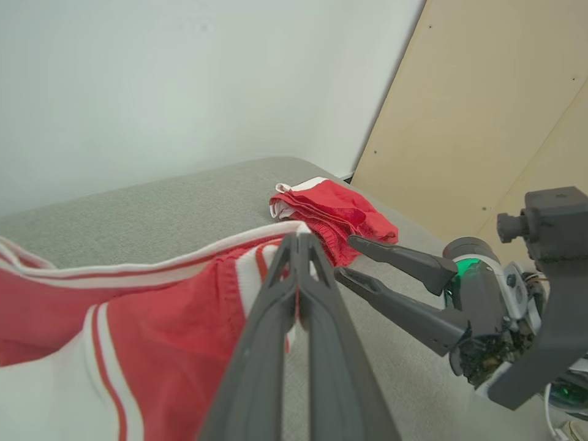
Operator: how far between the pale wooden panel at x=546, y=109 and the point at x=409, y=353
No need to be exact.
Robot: I get 81 centimetres.
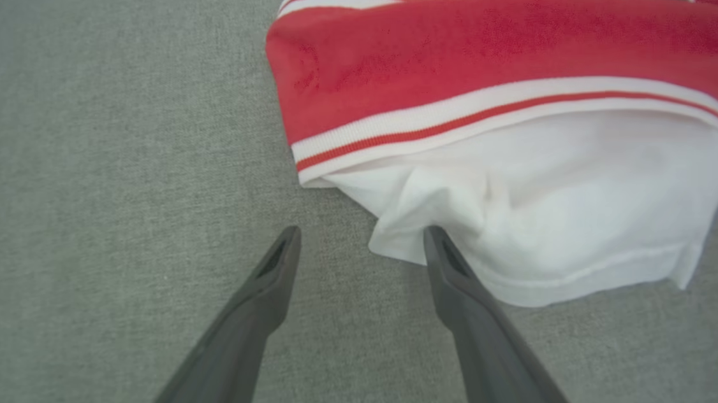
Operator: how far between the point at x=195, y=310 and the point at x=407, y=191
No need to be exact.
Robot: I get 8 centimetres.
